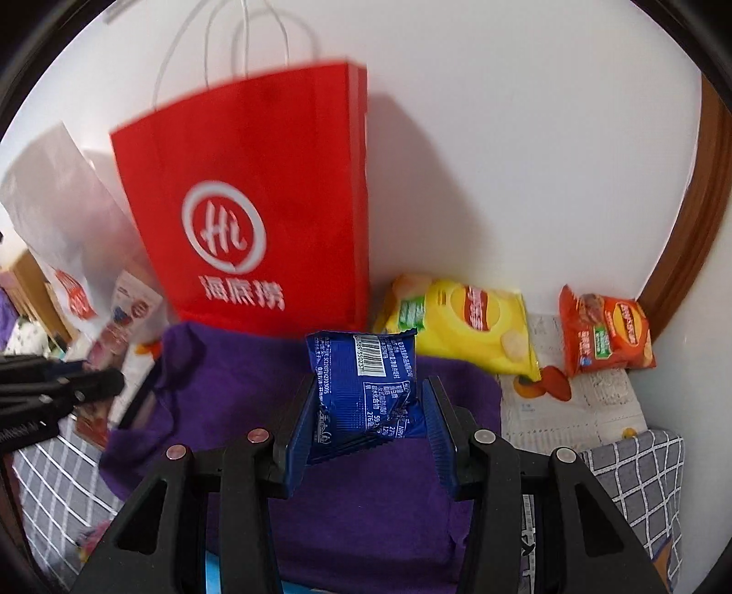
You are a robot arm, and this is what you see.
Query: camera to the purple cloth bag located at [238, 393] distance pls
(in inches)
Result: Depth: 10.0 inches.
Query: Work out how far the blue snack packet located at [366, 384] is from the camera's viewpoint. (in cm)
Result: It's 11.0 centimetres away.
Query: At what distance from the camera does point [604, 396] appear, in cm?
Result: That's 25.3 centimetres.
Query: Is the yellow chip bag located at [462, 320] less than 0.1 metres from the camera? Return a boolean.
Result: false
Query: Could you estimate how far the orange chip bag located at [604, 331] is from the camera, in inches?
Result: About 10.8 inches from the camera.
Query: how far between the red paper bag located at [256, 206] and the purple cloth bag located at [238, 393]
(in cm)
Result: About 18.3 centimetres apart.
